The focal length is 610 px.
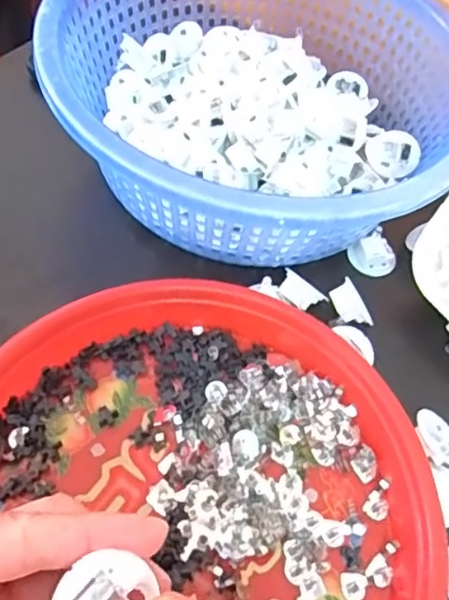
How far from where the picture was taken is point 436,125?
0.41 m

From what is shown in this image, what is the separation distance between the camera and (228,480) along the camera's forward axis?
32.1 centimetres

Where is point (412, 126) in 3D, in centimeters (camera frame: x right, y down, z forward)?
(13.9, -12.8, 43.6)

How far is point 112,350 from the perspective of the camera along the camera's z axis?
35.5cm

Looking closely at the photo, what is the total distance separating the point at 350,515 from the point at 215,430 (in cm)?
8.0

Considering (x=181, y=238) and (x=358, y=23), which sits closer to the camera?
(x=181, y=238)

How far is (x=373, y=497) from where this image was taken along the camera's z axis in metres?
0.33

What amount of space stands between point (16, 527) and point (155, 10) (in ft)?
1.24

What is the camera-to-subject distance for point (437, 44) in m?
0.41

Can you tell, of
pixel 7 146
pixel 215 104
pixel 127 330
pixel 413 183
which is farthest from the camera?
pixel 7 146

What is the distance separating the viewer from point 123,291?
35.0 centimetres

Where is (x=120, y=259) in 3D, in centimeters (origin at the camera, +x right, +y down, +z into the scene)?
(-6.8, -2.7, 40.2)

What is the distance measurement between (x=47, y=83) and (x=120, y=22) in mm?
144

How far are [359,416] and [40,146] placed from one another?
0.29m

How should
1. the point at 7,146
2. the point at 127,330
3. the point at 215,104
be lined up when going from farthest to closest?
the point at 7,146 > the point at 215,104 > the point at 127,330

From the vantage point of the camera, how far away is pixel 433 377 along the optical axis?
39.2 centimetres

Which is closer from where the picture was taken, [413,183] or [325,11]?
[413,183]

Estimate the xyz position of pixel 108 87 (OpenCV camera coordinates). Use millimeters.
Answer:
(-84, -153, 429)

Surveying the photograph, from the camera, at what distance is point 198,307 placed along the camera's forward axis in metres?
0.36

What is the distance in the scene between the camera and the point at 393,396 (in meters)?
0.34

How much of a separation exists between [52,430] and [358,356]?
6.71 inches

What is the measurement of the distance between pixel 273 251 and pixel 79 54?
0.610ft
